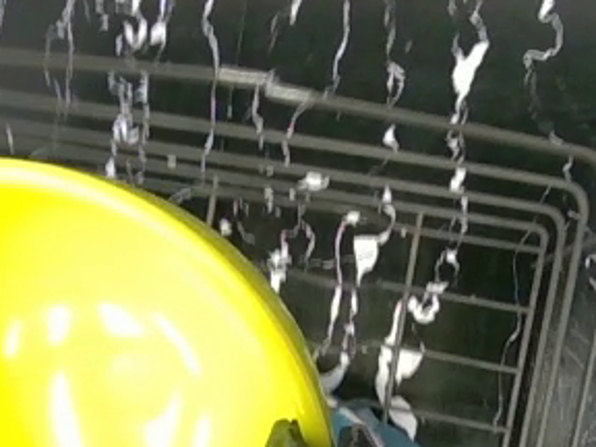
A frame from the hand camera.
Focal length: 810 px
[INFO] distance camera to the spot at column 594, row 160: 415 mm.
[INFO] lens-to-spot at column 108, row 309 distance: 172 mm.
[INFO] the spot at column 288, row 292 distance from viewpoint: 444 mm.
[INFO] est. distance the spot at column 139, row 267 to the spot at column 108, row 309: 16 mm.
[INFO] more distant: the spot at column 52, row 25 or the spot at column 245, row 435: The spot at column 52, row 25.
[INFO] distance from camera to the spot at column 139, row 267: 163 mm.
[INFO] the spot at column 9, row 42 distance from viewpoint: 500 mm.
